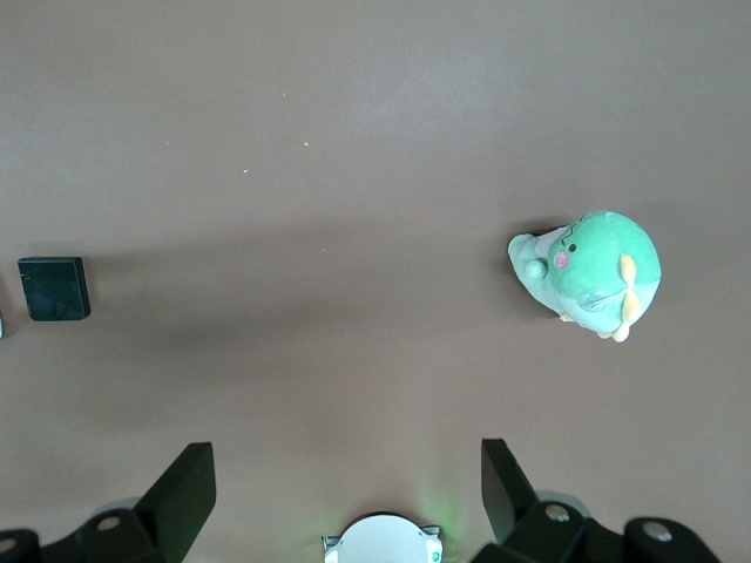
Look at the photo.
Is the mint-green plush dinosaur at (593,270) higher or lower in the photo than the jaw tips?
higher
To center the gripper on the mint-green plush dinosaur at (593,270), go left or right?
right
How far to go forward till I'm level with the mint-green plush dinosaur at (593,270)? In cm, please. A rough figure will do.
28 cm
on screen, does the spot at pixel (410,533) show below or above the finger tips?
below
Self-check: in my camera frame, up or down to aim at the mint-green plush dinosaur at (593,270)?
up
